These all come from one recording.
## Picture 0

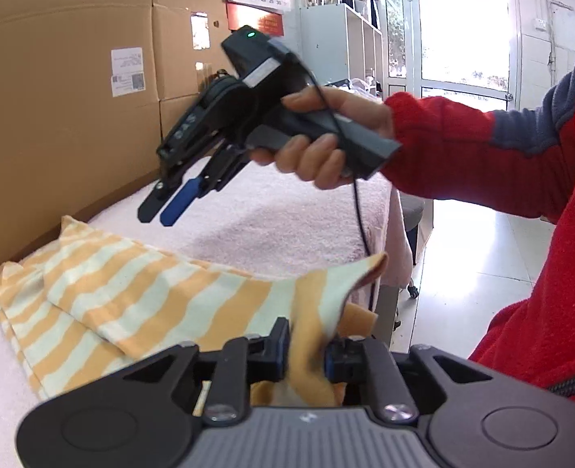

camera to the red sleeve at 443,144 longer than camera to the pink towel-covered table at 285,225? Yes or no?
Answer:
no
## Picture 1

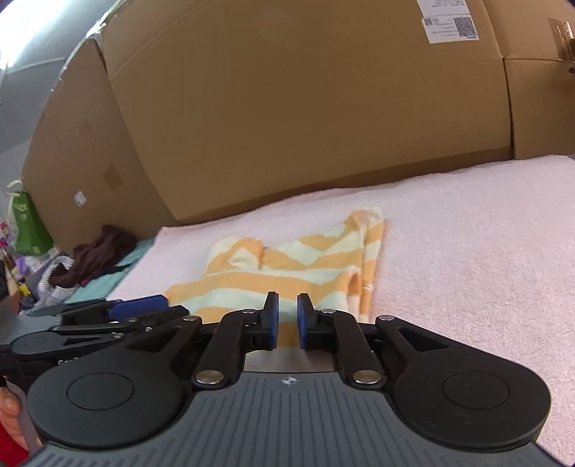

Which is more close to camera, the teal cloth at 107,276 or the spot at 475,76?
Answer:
spot at 475,76
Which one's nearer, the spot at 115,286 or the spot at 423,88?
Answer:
spot at 423,88
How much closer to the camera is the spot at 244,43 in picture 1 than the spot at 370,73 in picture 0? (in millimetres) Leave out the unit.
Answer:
1157
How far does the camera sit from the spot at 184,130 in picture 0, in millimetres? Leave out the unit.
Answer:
212
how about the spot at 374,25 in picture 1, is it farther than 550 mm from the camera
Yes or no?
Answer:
no
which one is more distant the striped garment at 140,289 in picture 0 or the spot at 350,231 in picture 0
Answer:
spot at 350,231 in picture 0
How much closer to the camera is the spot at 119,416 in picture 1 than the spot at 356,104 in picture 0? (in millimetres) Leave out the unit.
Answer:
197
